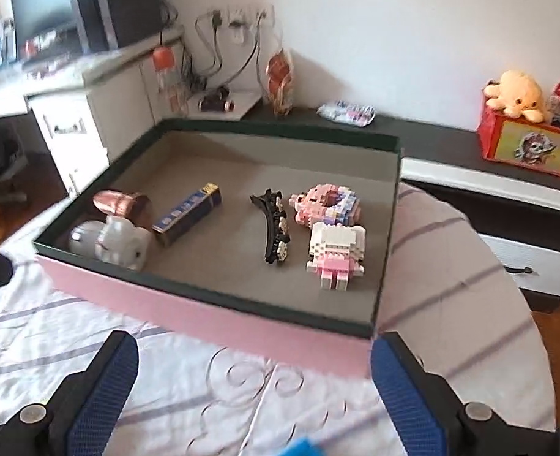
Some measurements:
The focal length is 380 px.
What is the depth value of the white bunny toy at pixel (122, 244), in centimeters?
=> about 28.4 centimeters
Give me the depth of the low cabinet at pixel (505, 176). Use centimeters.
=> about 94.9 centimeters
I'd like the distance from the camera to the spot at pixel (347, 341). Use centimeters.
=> about 20.7 centimeters
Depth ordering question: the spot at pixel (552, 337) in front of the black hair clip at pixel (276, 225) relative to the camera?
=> no
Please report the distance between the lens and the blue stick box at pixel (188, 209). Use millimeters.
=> about 346 millimeters
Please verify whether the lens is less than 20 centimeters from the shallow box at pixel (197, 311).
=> no
